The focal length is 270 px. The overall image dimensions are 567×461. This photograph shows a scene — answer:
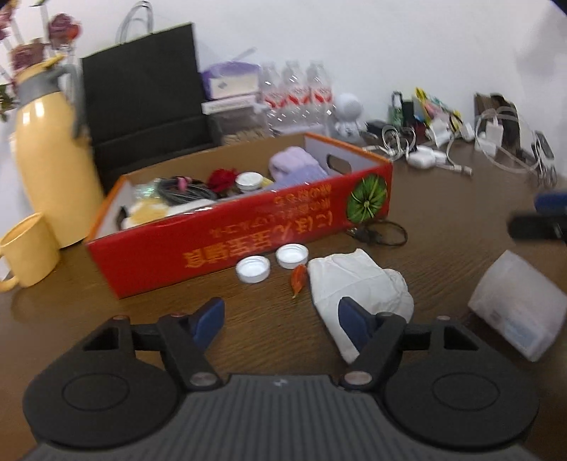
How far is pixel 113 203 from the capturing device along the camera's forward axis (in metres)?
0.282

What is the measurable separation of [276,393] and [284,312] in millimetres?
151

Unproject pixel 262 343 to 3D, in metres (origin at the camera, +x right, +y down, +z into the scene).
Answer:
(-0.015, 0.077, 0.180)

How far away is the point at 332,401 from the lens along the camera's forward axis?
51 mm

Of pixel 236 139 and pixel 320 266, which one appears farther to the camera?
pixel 236 139

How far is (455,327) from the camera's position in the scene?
7.9cm

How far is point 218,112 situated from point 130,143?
18.9 centimetres

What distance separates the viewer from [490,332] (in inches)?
5.98

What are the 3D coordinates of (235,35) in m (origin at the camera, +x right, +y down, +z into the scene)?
(-0.111, -0.469, 0.479)

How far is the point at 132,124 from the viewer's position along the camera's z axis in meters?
0.423

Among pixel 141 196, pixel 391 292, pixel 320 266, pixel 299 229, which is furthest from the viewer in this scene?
pixel 141 196

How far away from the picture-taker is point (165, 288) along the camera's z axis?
236mm

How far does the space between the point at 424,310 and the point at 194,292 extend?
0.201m

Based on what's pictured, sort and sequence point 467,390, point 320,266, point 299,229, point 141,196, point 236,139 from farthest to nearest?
point 236,139 → point 141,196 → point 299,229 → point 320,266 → point 467,390

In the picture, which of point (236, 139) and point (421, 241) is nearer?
point (421, 241)

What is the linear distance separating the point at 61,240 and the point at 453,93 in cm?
122.0

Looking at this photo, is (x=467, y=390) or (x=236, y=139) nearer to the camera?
(x=467, y=390)

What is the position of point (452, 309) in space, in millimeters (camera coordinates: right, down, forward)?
(141, 60, 181)

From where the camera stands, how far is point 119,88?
379 mm

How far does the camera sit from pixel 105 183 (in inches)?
17.76

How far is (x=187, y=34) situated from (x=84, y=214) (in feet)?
1.224

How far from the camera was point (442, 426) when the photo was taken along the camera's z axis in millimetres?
37

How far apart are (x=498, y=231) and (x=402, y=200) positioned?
14.7 cm
